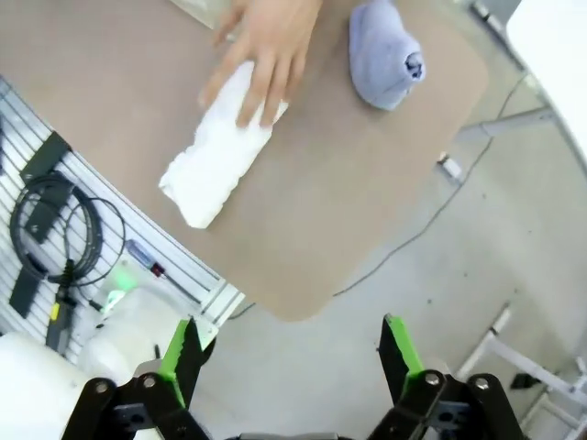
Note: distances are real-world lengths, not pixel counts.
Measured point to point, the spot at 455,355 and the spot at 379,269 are 726 millimetres apart.
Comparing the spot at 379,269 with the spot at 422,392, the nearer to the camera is the spot at 422,392.
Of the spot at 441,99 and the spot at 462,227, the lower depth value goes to the spot at 441,99.
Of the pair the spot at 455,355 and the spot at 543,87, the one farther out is the spot at 455,355.
